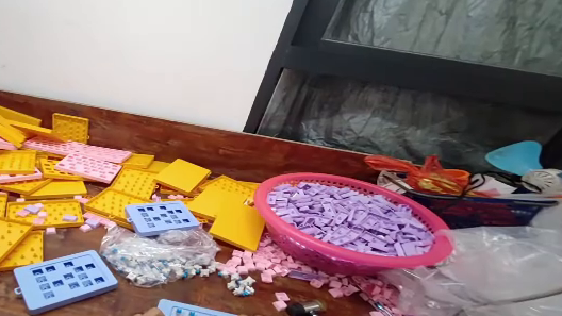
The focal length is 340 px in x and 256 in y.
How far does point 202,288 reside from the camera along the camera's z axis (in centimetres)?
51.6

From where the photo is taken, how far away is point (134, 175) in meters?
0.78

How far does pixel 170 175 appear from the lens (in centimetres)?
80.5

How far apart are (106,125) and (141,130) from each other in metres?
0.11

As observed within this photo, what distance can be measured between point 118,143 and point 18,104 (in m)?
0.32

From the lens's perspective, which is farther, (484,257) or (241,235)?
(241,235)

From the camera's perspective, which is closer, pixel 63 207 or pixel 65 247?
pixel 65 247

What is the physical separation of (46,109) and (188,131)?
0.41 metres

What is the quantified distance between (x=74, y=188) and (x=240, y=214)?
383 mm

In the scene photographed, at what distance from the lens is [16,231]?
46.8 cm

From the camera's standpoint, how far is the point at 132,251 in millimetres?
504

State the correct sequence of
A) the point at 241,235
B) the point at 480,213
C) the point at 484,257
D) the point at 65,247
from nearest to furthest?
the point at 65,247 < the point at 484,257 < the point at 241,235 < the point at 480,213

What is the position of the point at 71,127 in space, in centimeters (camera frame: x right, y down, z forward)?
(-57.6, -12.3, 83.2)

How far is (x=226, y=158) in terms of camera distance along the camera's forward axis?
3.047ft

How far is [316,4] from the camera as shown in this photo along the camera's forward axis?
2.712ft

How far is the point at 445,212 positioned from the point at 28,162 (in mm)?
950

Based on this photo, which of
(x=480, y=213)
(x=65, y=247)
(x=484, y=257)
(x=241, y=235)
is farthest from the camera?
(x=480, y=213)

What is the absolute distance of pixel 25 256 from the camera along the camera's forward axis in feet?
1.44

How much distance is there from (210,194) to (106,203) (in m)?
0.24

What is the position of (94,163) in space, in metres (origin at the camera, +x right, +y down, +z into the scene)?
(-0.454, 0.014, 0.746)

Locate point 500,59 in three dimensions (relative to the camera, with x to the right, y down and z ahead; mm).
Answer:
(514, -321, 1103)

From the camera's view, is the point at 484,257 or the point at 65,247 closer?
the point at 65,247

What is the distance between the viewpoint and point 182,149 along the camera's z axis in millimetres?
901
